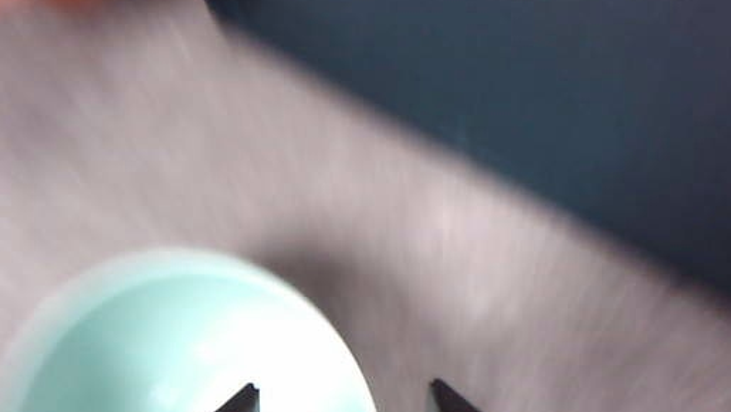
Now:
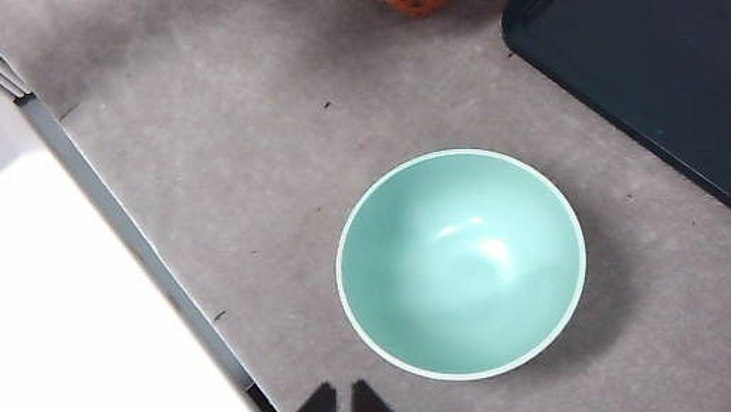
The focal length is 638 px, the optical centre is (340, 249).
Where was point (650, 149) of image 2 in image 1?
[458, 152]
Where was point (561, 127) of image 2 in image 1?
[324, 140]
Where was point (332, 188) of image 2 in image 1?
[5, 310]
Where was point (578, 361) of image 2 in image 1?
out of view
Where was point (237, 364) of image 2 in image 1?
out of view
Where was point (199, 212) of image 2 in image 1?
out of view
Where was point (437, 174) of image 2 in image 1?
[125, 291]
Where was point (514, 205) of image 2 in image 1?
[270, 303]
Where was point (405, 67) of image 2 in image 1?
[76, 84]
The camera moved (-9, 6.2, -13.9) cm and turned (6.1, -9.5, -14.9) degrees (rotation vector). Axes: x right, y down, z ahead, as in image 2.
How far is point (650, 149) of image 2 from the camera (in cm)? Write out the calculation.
In image 1: (458, 152)
Lens distortion: small
Without the rotation = (458, 152) rotated by (-6.1, 9.5, 14.9) degrees = (583, 266)
Shift in y = 266 - 149 = 117 px
Pixels from centre = 266 - 249 = 17 px
Depth = (focal length * move down - pixels from centre * move ahead) / shift = (638 * 6.2 - 17 * (-13.9)) / 117 = (3955.6 - (-236.3)) / 117 = 4191.9 / 117 = 35.8 cm
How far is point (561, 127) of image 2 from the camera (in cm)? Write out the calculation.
In image 1: (324, 140)
Lens distortion: small
Without the rotation = (324, 140) rotated by (-6.1, 9.5, 14.9) degrees = (449, 221)
Shift in x = 449 - 561 = -112 px
Pixels from centre = 449 - 340 = 109 px
Depth = (focal length * move right - pixels from centre * move ahead) / shift = (638 * (-9) - 109 * (-13.9)) / (-112) = (-5742 - (-1515.1)) / (-112) = -4226.9 / (-112) = 37.7 cm
